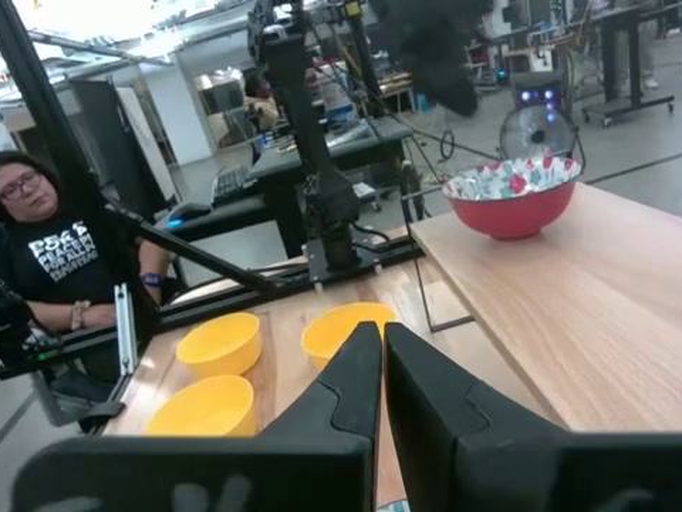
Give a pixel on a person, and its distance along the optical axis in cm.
(36, 243), 131.7 centimeters

